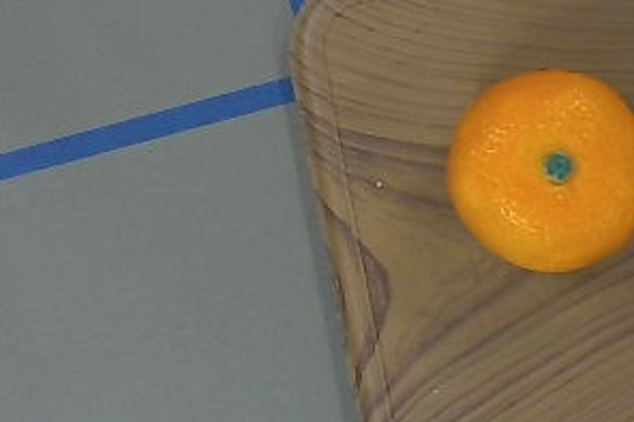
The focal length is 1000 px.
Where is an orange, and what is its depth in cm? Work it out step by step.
Location: (549, 163)
Edges: (504, 80), (594, 260)
Apparent size = sqrt((594 - 504)**2 + (260 - 80)**2) = 201 px
Real size ~ 6.8 cm
Depth = focal length * real size / apparent size = 1000 * 6.8 / 201 = 33.8 cm
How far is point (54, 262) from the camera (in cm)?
39.4
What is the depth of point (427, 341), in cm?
37.9
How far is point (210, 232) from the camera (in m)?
0.392
